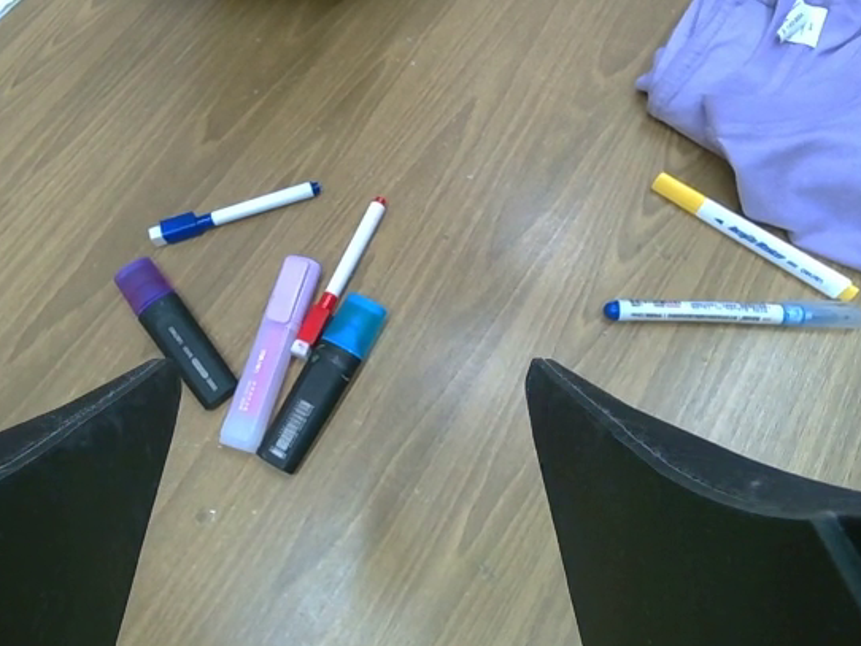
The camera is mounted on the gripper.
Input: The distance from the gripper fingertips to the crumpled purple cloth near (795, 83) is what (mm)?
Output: About 365 millimeters straight-line.
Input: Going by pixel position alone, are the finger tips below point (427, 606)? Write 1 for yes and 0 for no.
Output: 0.
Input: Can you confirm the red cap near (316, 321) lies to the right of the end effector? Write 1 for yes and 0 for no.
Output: 0
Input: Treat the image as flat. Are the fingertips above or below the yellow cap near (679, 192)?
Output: The fingertips appear below the yellow cap near (679, 192) in the image.
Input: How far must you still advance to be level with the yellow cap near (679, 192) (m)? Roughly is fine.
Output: Roughly 0.20 meters.
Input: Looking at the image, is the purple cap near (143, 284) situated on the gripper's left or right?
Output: Left, I think.
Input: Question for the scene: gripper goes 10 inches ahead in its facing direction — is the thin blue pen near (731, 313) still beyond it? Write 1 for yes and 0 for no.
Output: 0
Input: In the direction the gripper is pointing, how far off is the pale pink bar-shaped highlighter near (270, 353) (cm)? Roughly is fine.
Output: It's 12 centimeters.
